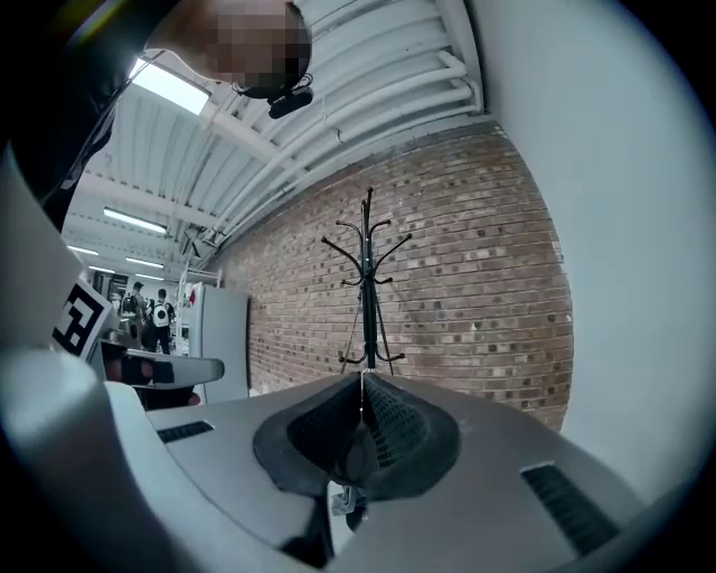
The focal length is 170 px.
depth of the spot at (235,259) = 2.27 m
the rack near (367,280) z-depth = 0.70 m
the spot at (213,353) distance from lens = 1.30 m
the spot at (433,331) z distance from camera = 0.82 m
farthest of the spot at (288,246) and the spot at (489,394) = the spot at (288,246)
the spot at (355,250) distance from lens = 1.14 m
